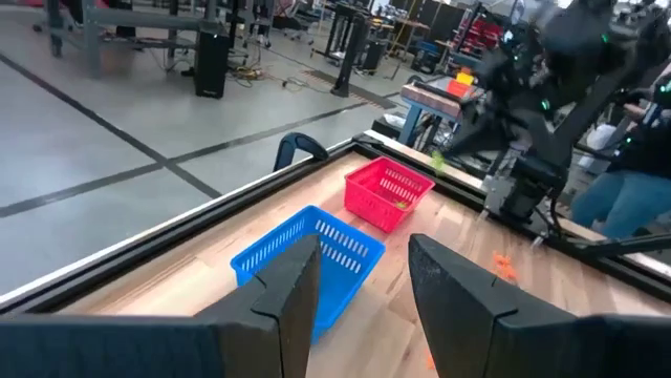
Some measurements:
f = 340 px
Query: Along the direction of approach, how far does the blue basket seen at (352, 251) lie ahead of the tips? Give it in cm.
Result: 27.9 cm
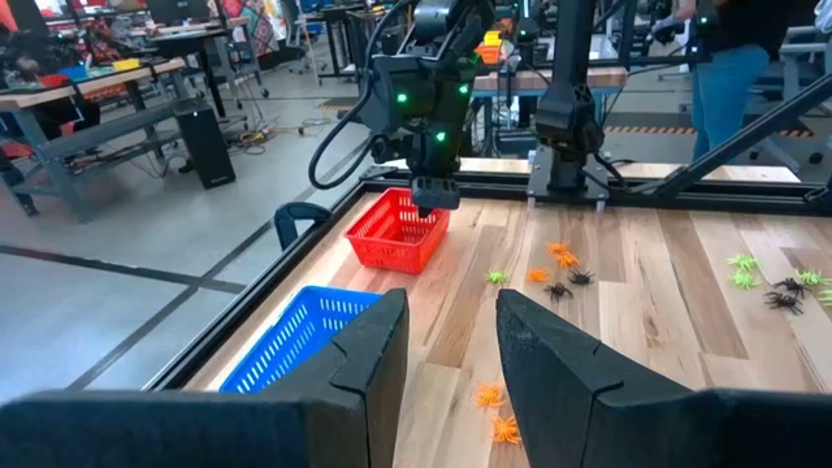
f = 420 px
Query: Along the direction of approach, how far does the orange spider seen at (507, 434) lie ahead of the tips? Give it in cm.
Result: 18.2 cm
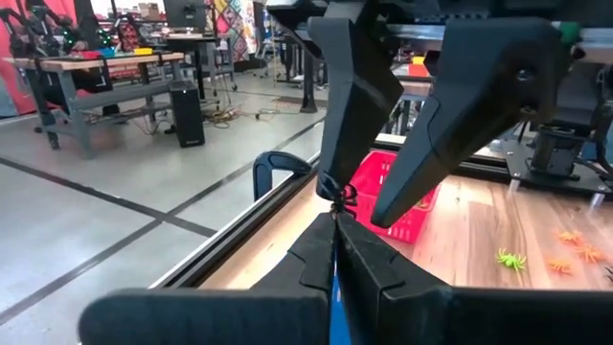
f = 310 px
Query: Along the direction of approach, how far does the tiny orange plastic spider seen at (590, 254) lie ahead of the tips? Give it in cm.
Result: 20.5 cm
